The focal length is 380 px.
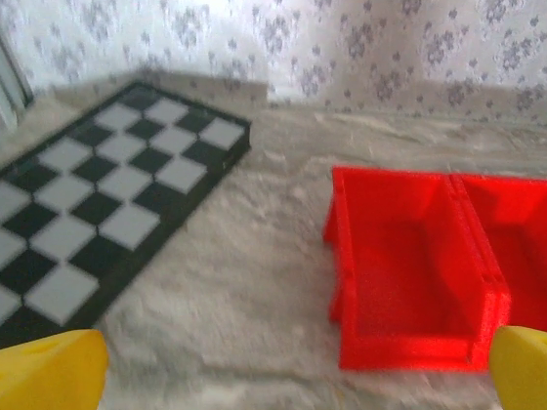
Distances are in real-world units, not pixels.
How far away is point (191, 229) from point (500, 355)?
354 millimetres

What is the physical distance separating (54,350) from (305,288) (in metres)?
0.307

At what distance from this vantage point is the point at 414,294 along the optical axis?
368 millimetres

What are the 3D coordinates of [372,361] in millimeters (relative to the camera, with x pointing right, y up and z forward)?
(78, -123, 296)

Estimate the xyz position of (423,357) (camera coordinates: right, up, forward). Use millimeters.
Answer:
(119, -121, 296)

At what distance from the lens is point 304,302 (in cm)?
36.2

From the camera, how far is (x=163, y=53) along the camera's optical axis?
535mm

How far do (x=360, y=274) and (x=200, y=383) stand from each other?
179mm

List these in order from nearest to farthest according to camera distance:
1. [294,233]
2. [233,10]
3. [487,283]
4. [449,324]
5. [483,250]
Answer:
[487,283]
[483,250]
[449,324]
[294,233]
[233,10]

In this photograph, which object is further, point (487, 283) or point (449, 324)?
point (449, 324)

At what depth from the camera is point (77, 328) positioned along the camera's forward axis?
0.316 meters

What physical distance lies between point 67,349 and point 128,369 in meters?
0.265

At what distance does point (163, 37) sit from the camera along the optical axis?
1.704 feet

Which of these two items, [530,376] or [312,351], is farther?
[312,351]

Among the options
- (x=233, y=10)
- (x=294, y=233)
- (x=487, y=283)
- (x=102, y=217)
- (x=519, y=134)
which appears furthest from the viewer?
(x=519, y=134)

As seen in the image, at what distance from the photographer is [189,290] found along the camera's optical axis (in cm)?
36.4

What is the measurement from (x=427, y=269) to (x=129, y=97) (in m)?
0.412

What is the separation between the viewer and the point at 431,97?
1.912 ft

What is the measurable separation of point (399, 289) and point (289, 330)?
11.7 centimetres

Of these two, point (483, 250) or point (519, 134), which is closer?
point (483, 250)

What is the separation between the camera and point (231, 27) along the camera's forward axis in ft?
1.670

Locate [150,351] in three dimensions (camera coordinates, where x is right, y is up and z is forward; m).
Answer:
(-0.103, -0.124, 0.324)

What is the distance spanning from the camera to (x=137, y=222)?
364 millimetres
